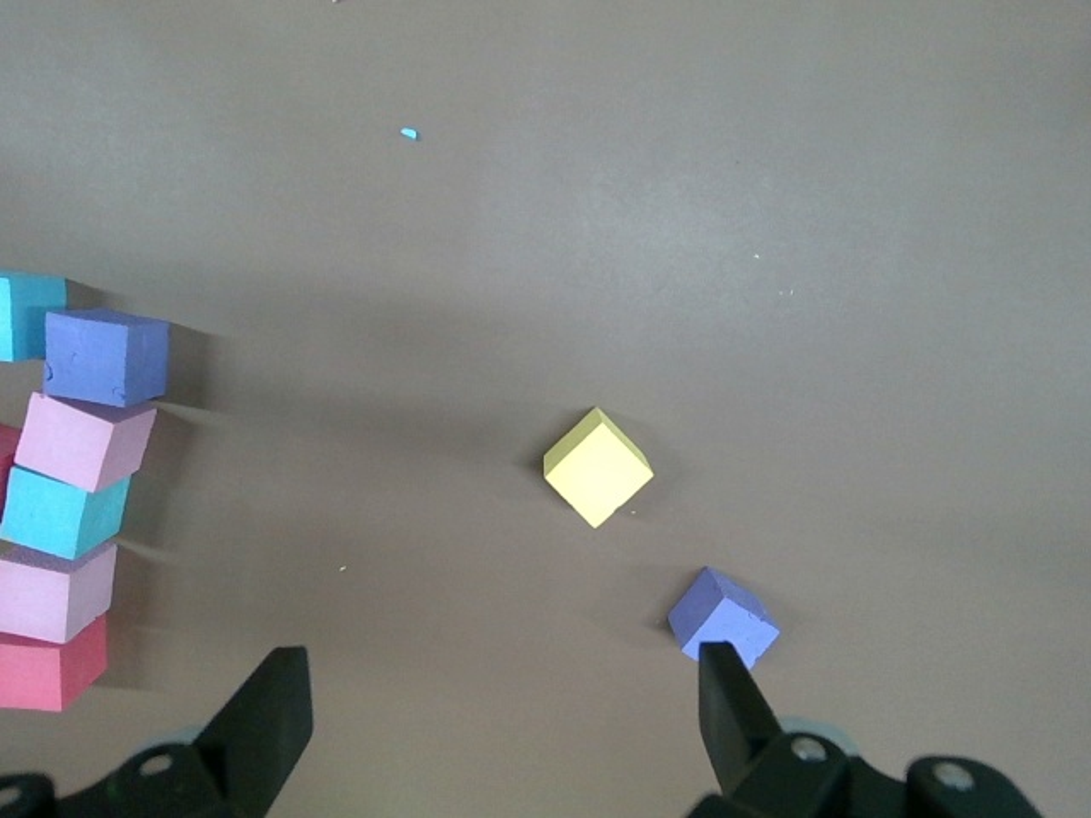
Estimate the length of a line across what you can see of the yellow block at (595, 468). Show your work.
Physical size ≈ 6.7 cm
Opposite edges: (565, 498), (627, 437)
Size in pixels = √((627 - 565)² + (498 - 437)²) = 87 px
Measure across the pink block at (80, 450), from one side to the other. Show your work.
Physical size ≈ 6.5 cm
Opposite edges: (71, 484), (93, 404)
Size in pixels = √((93 - 71)² + (484 - 404)²) = 83 px
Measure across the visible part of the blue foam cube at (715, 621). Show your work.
Physical size ≈ 7.6 cm
Opposite edges: (683, 596), (759, 655)
Size in pixels = √((759 - 683)² + (655 - 596)²) = 96 px
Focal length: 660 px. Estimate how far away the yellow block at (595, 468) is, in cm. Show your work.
Distance from the camera = focal length × physical size / size in pixels = 660 × 6.7 / 87 = 50.8 cm
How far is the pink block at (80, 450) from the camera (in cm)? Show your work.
Distance from the camera = focal length × physical size / size in pixels = 660 × 6.5 / 83 = 51.7 cm
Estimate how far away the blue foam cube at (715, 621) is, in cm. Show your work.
Distance from the camera = focal length × physical size / size in pixels = 660 × 7.6 / 96 = 52.2 cm
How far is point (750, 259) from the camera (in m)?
0.529
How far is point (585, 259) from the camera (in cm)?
52.7
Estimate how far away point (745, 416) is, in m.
0.556
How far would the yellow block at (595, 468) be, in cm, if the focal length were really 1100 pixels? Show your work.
Distance from the camera = focal length × physical size / size in pixels = 1100 × 6.7 / 87 = 84.7 cm
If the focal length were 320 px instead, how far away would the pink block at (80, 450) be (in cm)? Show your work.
Distance from the camera = focal length × physical size / size in pixels = 320 × 6.5 / 83 = 25.1 cm
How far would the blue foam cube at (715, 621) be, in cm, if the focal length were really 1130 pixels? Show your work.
Distance from the camera = focal length × physical size / size in pixels = 1130 × 7.6 / 96 = 89.5 cm
